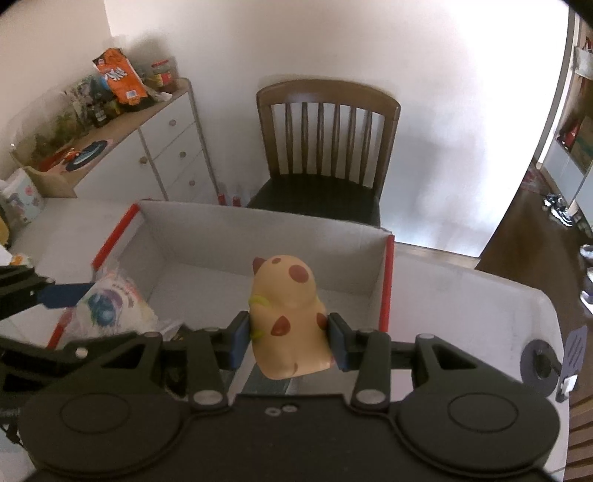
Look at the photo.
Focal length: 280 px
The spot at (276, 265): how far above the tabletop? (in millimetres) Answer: Relative to the tabletop, the height of the spot at (276, 265) is 171 mm.
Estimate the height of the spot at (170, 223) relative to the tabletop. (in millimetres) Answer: The spot at (170, 223) is 82 mm above the tabletop.
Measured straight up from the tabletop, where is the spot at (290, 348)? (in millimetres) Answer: Measured up from the tabletop, the spot at (290, 348) is at 163 mm.
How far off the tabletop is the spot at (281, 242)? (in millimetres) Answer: Relative to the tabletop, the height of the spot at (281, 242) is 75 mm.
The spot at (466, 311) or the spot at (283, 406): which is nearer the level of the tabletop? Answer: Of the spot at (466, 311) and the spot at (283, 406), the spot at (466, 311) is lower.
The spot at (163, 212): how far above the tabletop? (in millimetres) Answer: Measured up from the tabletop, the spot at (163, 212) is at 99 mm.
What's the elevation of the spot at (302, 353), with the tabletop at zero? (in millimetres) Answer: Measured up from the tabletop, the spot at (302, 353) is at 161 mm.
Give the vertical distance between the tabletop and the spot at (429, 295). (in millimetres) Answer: Measured up from the tabletop, the spot at (429, 295) is at 0 mm.
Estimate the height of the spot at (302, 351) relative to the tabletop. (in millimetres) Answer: The spot at (302, 351) is 162 mm above the tabletop.
